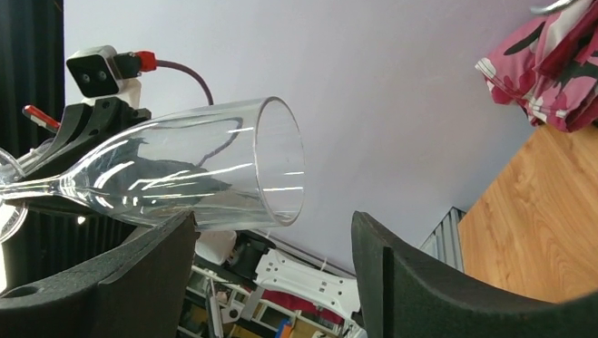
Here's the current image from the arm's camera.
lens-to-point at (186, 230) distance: 134 millimetres.
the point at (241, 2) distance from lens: 717 millimetres.
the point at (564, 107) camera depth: 509 millimetres.
